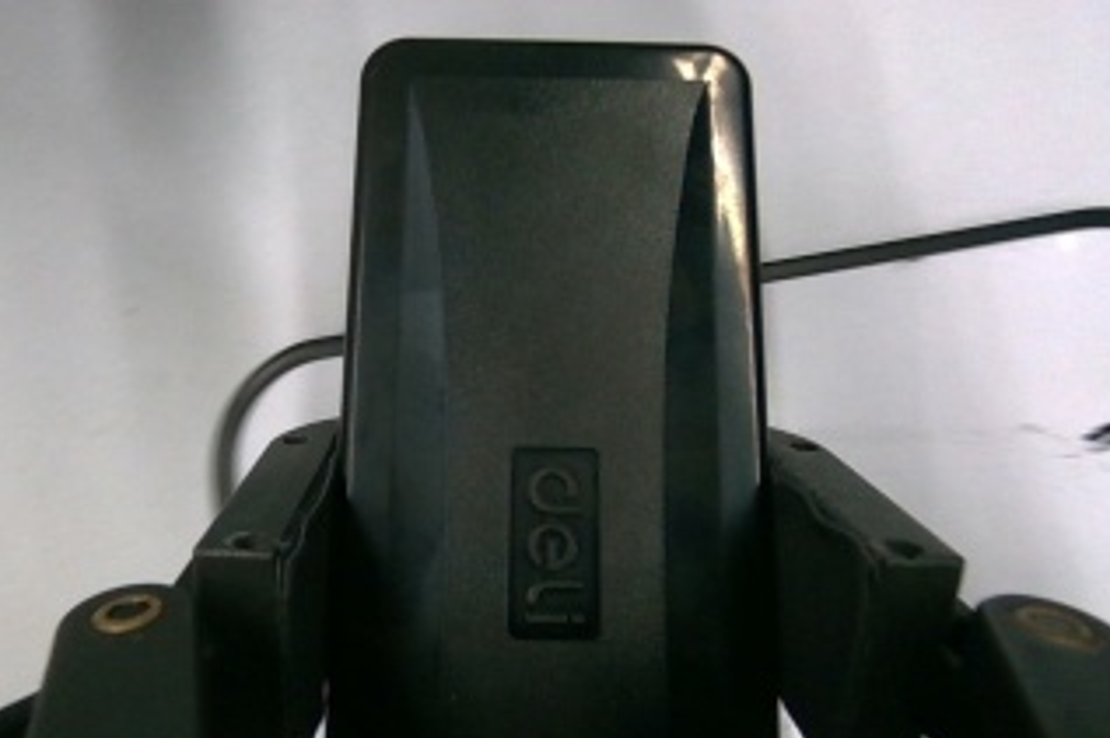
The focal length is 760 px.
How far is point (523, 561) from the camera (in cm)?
7.6
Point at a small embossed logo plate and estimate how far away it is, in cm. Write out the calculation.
Position in the image: (551, 519)
Opposite edges: (553, 449), (553, 638)
Apparent size = 638 - 449 = 189 px
Real size ~ 1.9 cm
Depth = focal length * real size / apparent size = 760 * 1.9 / 189 = 7.6 cm
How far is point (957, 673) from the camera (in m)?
0.061
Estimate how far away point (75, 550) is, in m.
0.117
